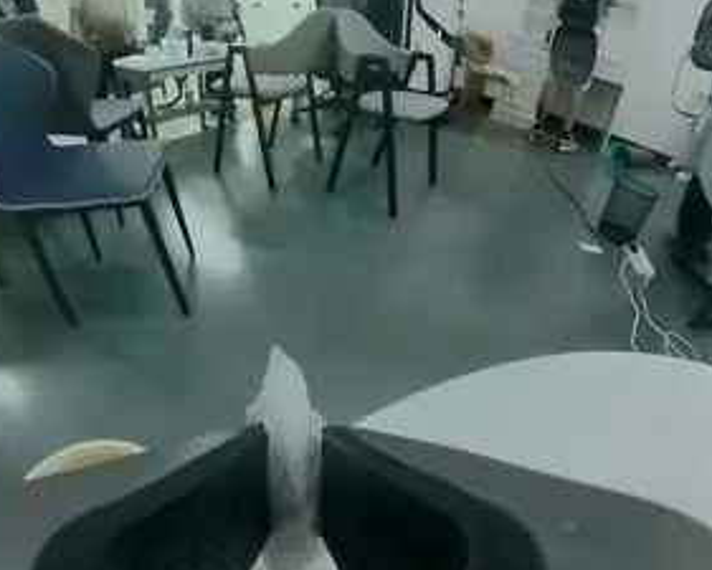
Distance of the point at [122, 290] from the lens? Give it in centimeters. 113.9 centimeters.
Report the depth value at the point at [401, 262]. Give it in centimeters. 151.3 centimeters.
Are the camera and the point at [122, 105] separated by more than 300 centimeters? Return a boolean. False
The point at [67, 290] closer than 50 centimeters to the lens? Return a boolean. False
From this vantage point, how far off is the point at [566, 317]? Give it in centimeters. 142.1 centimeters.
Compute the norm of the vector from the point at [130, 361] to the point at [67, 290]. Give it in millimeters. 427 millimeters.
